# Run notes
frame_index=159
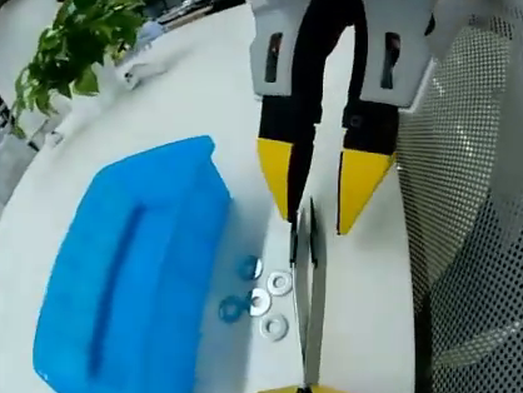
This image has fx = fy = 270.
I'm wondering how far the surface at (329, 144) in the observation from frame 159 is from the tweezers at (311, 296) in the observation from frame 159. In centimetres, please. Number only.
12.7
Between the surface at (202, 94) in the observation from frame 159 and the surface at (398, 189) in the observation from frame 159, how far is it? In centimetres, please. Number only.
30.6
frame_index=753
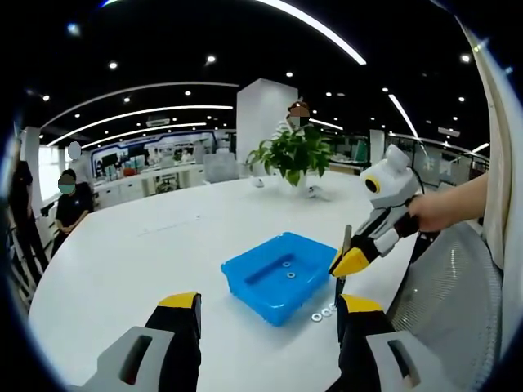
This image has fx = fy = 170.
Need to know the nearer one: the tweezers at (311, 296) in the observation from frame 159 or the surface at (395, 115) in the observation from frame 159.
surface at (395, 115) in the observation from frame 159
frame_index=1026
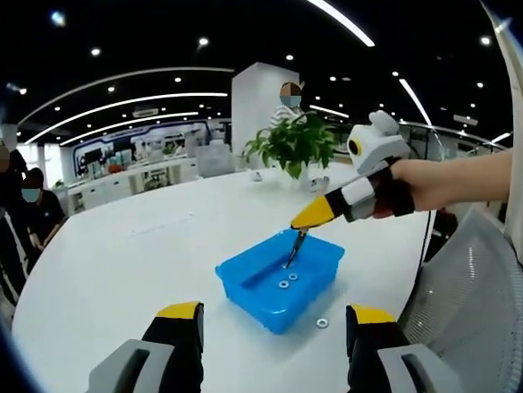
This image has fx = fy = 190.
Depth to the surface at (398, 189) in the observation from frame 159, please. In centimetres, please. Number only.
16.3
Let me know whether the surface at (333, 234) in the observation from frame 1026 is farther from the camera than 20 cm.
yep
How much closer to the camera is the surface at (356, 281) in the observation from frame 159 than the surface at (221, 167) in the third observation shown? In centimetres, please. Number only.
227.3
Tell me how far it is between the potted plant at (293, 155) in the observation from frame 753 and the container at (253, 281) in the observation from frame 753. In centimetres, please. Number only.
53.9
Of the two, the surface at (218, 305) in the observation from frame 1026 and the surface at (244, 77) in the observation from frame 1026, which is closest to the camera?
surface at (218, 305) in the observation from frame 1026
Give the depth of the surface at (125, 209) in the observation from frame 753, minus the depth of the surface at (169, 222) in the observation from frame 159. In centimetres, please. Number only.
45.5
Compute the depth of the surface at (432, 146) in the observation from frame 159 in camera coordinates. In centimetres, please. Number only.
18.4
